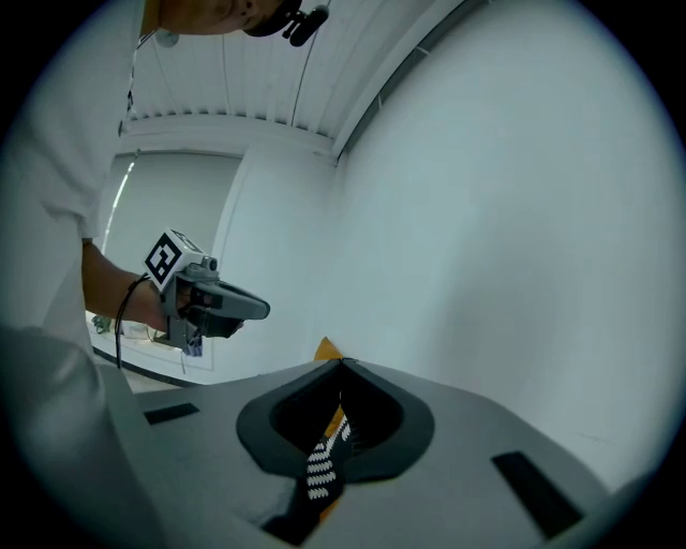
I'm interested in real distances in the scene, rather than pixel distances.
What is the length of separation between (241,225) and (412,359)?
1692mm

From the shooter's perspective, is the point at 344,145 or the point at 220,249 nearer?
the point at 220,249

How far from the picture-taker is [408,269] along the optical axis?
58.0 centimetres

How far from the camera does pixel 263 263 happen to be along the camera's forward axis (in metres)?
1.441

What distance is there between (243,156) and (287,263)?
149.5 cm

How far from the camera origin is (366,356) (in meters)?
0.718

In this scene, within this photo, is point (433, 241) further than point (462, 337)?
Yes

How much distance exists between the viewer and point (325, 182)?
5.680 ft

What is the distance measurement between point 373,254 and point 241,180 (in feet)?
5.239

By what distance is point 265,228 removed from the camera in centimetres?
146.4

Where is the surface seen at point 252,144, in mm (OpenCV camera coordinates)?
(-1045, -1522, 1405)

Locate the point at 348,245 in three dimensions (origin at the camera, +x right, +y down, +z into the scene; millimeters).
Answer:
(40, -226, 1149)

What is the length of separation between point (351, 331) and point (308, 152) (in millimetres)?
2038

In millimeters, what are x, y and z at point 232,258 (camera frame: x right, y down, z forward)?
(-1039, -163, 1333)

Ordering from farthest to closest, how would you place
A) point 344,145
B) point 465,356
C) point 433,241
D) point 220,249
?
point 344,145 → point 220,249 → point 433,241 → point 465,356

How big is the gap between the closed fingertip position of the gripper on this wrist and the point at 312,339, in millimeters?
1535

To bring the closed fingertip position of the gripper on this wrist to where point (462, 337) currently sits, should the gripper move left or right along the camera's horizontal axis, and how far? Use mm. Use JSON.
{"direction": "right", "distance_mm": 309}

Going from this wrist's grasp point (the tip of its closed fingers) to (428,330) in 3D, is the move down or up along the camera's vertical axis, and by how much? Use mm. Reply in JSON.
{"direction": "down", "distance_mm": 114}

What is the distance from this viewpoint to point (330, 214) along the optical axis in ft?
5.450

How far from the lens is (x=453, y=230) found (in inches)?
16.44

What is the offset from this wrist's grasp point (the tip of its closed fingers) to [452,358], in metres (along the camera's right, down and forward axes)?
(0.295, 0.163, 0.244)

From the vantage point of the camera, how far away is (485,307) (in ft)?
0.999

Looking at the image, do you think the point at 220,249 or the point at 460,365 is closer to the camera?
the point at 460,365

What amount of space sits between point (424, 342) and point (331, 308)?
840 millimetres

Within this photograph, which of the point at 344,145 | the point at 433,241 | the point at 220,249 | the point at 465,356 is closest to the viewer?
the point at 465,356

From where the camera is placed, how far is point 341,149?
5.369 feet

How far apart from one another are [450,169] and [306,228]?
140.4cm
